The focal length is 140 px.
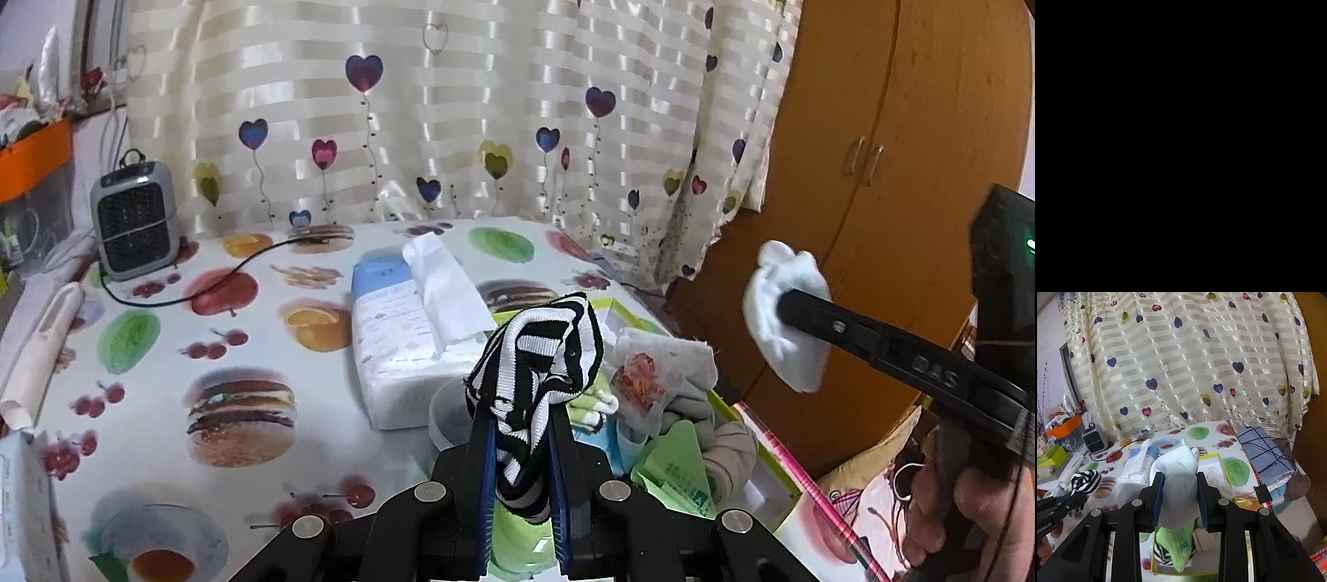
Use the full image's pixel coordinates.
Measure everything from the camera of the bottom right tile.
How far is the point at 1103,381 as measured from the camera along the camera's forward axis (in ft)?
1.970

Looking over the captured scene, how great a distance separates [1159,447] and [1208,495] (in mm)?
441

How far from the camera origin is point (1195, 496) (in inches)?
4.22

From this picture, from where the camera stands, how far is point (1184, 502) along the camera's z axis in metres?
0.105

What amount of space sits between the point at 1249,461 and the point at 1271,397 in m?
0.530

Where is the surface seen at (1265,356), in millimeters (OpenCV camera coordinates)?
(444, -432, 535)

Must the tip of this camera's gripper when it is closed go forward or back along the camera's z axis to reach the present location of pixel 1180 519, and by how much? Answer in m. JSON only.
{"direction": "back", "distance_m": 0.022}

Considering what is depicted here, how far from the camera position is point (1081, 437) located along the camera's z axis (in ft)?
2.554

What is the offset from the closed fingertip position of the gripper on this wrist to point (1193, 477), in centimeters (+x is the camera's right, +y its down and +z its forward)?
(1.2, -0.8, -1.8)

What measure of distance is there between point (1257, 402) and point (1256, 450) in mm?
274

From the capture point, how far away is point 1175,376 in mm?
616

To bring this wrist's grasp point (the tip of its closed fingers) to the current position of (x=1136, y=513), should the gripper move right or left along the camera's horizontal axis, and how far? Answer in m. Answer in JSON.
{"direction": "left", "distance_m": 0.024}

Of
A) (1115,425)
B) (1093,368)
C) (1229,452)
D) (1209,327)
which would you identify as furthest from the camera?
(1115,425)

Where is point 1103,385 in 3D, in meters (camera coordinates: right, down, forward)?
(-0.420, -0.280, 0.612)

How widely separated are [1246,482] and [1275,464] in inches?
14.04

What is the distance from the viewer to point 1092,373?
1.776ft

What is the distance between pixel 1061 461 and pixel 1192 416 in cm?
81.9

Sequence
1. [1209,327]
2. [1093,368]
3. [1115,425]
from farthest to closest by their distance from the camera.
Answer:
[1115,425], [1093,368], [1209,327]

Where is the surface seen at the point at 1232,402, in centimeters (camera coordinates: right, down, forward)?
(26.1, -18.1, 67.3)

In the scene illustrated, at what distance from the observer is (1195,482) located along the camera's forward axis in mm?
107

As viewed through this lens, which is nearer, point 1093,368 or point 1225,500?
point 1225,500

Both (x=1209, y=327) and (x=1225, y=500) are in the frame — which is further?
(x=1209, y=327)

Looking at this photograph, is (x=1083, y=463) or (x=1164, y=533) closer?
(x=1164, y=533)

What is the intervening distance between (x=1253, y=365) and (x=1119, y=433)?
2.748 ft

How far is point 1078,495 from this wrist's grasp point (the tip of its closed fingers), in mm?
157

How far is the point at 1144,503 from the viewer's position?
0.247 ft

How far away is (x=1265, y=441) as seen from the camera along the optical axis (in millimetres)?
622
